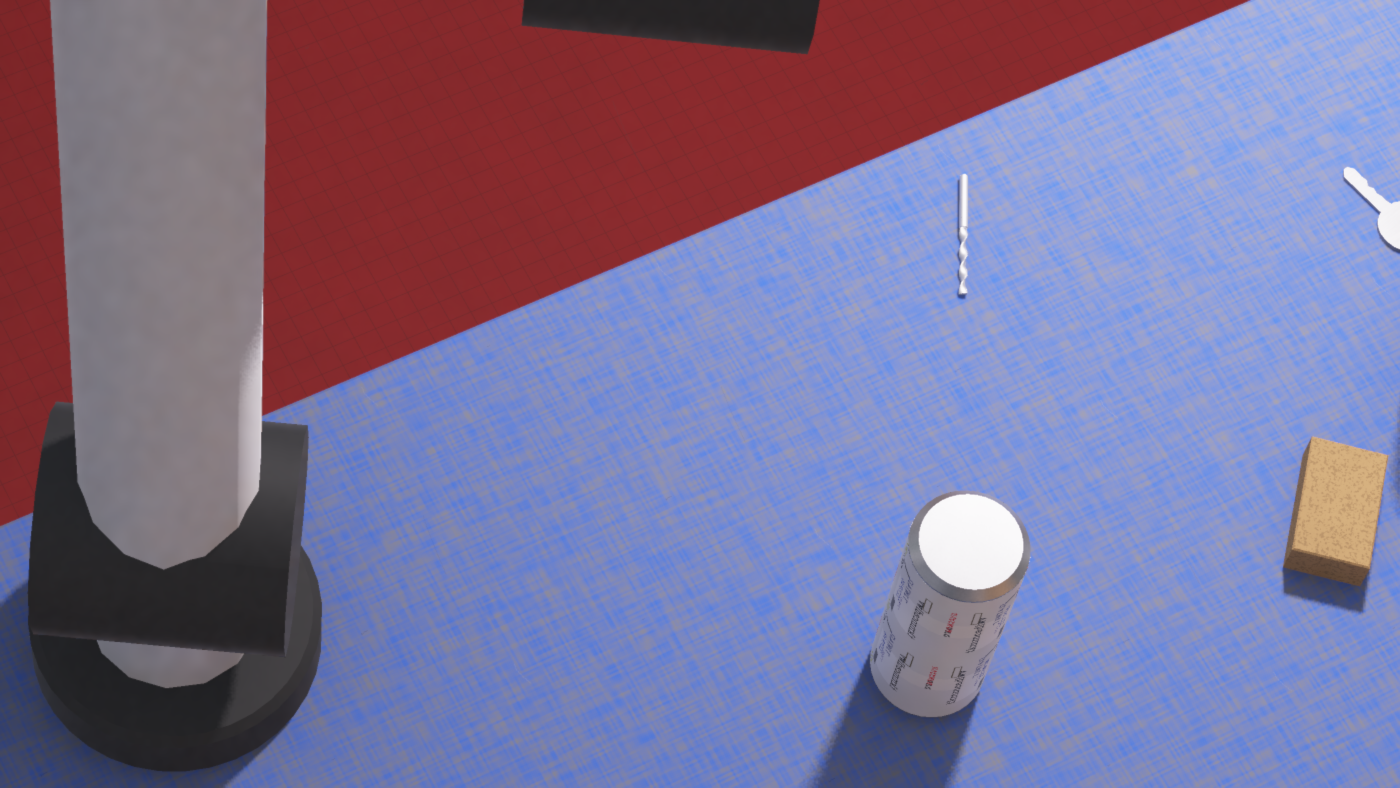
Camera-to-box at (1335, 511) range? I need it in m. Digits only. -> 1.85
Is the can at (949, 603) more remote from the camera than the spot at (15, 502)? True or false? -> False
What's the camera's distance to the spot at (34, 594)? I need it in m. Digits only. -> 1.64
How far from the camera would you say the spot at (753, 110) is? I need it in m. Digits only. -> 2.80
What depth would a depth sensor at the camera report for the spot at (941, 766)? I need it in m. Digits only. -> 1.80
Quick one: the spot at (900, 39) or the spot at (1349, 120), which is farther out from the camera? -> spot at (900, 39)
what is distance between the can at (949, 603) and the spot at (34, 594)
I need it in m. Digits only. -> 0.39
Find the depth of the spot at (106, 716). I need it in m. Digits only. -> 1.73
